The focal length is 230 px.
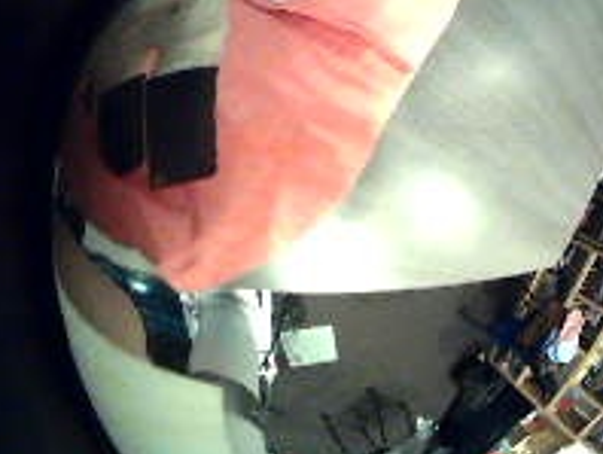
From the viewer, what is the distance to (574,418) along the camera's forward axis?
0.58 meters

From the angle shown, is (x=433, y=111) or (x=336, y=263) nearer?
(x=433, y=111)

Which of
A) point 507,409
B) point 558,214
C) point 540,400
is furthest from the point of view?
point 507,409

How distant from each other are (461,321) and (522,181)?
62.32 inches

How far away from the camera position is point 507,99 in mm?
159

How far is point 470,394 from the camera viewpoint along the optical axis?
48.72 inches

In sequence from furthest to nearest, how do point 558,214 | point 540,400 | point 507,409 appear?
point 507,409 > point 540,400 > point 558,214

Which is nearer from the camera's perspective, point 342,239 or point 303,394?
point 342,239

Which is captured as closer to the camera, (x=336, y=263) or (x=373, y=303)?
(x=336, y=263)

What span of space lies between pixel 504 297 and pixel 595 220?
1.07 metres

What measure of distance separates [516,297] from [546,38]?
2033 mm

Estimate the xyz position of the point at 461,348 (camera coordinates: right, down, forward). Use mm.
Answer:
(1138, 1055, 1436)

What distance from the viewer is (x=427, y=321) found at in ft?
4.25

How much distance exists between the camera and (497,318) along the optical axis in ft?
4.41

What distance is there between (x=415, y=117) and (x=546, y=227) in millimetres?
299

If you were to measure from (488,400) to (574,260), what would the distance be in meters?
1.49

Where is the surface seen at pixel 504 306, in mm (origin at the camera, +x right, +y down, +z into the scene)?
(1515, 714, 1295)

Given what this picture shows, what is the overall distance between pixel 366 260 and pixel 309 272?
5.9cm

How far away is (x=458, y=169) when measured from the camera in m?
0.20

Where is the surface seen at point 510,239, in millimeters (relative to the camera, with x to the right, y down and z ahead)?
(276, 20, 224)

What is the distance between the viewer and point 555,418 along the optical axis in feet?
2.24

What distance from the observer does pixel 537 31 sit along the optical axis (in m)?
0.12

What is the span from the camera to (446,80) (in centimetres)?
16.5
